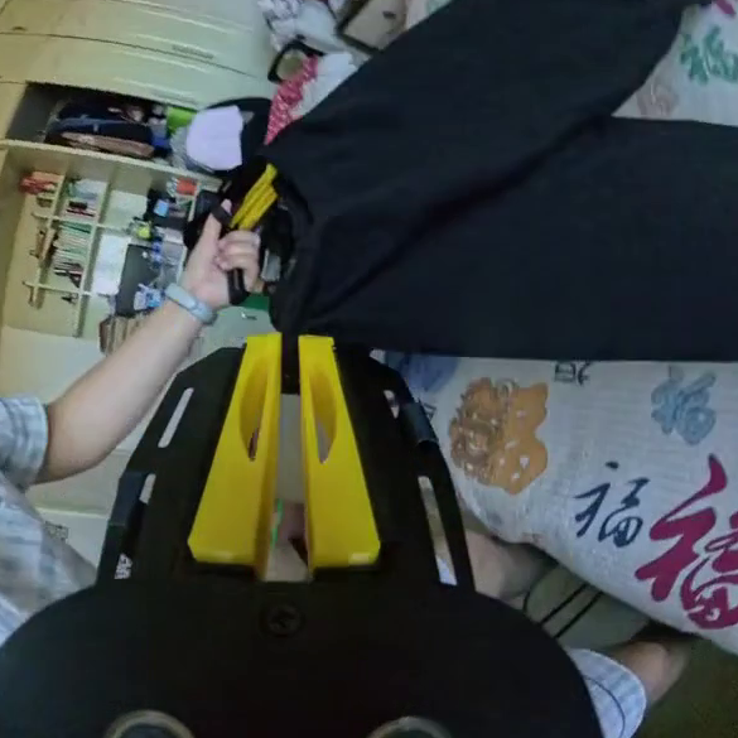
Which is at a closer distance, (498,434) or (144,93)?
(498,434)

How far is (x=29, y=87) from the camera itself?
0.977 meters

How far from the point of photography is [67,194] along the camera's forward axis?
5.146 ft

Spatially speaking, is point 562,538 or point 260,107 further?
point 260,107

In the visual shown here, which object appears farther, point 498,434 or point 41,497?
point 41,497

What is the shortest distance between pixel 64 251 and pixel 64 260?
59 mm

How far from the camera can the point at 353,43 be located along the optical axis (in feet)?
4.214

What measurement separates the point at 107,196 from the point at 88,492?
1898 millimetres

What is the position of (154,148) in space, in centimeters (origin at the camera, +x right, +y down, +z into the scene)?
(-119.0, -129.3, 156.6)

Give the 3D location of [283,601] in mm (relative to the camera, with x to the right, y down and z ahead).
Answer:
(-12, 36, 48)

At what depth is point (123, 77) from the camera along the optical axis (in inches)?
50.24

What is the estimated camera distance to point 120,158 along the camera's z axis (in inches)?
56.10

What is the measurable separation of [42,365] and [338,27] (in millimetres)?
2673

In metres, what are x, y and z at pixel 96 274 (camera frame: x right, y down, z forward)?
(-1.744, -0.612, 1.808)

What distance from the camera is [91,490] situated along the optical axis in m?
1.577

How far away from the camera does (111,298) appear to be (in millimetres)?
1868

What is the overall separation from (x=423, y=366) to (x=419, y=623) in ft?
1.822

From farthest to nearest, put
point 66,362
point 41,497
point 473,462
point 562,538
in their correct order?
point 66,362 > point 41,497 > point 473,462 > point 562,538

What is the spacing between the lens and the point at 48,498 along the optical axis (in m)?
1.337

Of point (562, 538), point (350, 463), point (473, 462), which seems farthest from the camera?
point (473, 462)

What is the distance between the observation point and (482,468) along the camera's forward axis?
1.691 ft

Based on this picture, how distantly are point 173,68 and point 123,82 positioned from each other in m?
0.314

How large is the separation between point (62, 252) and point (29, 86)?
110.3 centimetres
